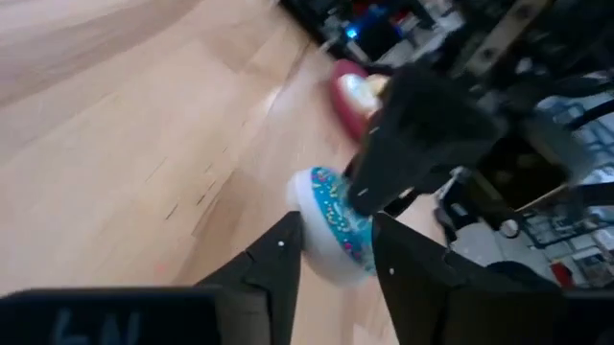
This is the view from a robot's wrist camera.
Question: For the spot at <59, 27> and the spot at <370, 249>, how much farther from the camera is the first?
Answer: approximately 75 mm

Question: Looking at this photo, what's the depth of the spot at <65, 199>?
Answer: approximately 143 mm

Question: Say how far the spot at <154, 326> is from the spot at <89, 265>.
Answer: approximately 131 mm

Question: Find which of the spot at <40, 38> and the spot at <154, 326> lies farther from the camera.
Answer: the spot at <40, 38>

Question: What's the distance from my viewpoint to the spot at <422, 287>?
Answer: approximately 69 mm

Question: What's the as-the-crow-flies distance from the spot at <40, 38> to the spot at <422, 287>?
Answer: approximately 232 mm

